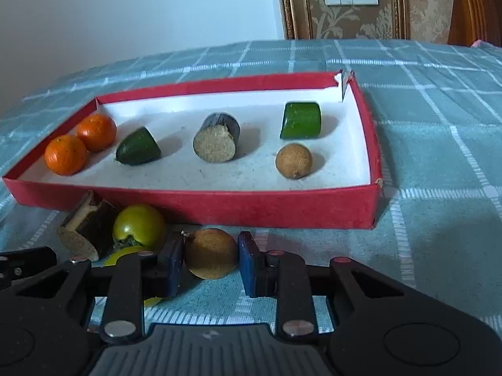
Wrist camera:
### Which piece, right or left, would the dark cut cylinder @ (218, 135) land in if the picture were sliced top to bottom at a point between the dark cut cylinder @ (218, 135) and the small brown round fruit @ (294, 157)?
Left.

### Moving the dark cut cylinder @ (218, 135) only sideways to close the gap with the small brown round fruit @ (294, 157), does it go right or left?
Right.

